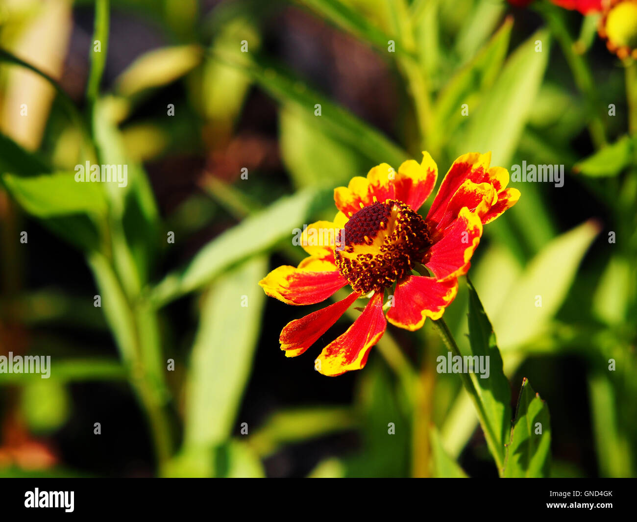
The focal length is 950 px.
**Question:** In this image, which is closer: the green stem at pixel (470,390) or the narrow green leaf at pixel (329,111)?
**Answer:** the green stem

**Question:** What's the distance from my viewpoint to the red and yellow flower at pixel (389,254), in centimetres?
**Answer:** 18 centimetres

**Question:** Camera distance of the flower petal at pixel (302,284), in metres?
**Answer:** 0.19 metres

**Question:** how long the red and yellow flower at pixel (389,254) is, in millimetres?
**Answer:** 53 millimetres

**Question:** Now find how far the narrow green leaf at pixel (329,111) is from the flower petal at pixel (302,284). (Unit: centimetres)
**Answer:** 7 centimetres

